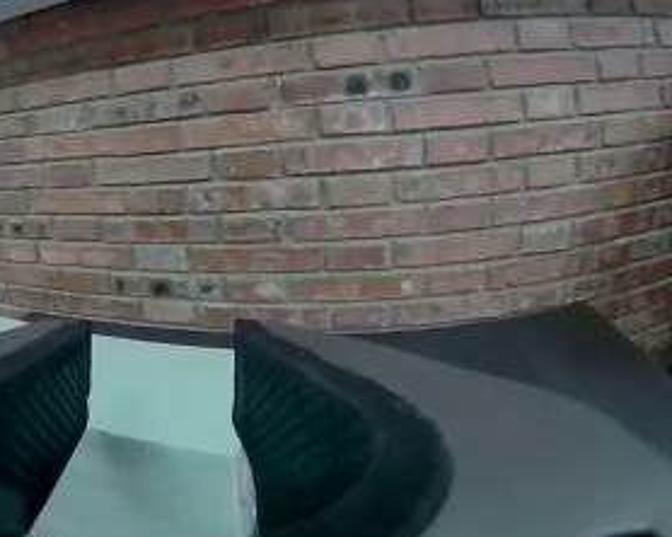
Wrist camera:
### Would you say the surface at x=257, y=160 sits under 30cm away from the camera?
no

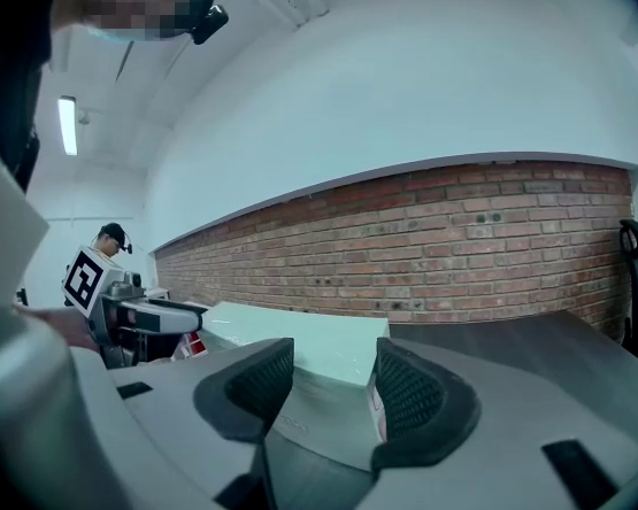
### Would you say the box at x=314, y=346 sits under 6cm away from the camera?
no

